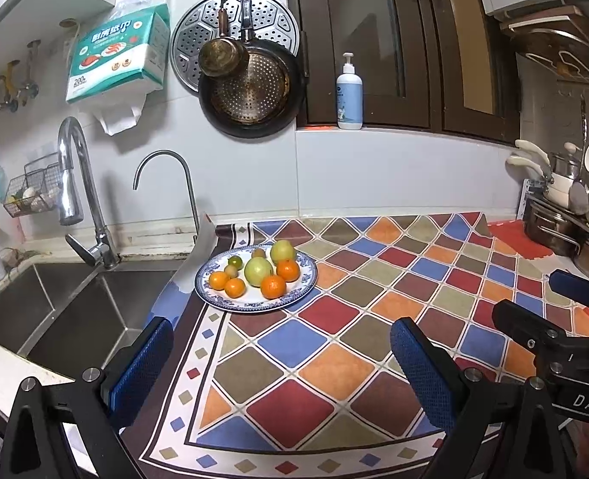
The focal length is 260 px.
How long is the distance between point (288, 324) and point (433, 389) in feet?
1.01

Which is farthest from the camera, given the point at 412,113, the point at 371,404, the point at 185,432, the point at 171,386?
the point at 412,113

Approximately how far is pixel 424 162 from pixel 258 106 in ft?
1.37

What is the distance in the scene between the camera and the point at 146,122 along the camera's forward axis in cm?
51.7

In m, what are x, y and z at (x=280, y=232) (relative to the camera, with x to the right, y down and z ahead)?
(-0.032, -0.016, 0.612)

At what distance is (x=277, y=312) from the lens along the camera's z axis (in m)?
0.39

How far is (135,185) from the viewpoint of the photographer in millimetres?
399

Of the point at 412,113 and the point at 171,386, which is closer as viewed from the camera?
the point at 171,386

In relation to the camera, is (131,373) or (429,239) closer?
(131,373)

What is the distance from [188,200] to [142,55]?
367 mm

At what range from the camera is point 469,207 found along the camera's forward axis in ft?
2.08

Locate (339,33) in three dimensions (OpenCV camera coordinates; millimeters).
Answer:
(123, -526, 515)

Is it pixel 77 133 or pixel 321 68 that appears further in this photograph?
pixel 321 68

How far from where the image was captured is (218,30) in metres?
0.43

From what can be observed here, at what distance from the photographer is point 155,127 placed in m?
0.53

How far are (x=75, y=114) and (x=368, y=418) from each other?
904mm

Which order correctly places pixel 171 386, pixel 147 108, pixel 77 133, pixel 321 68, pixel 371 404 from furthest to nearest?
pixel 321 68, pixel 147 108, pixel 77 133, pixel 171 386, pixel 371 404

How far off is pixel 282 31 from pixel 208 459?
2.358 feet

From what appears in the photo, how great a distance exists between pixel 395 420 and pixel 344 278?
10.94 inches

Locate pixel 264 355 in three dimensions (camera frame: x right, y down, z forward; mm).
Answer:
(-36, 147, 309)

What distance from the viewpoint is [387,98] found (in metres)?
0.58

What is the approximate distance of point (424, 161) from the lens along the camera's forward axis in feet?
1.91

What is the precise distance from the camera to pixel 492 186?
60.8 cm
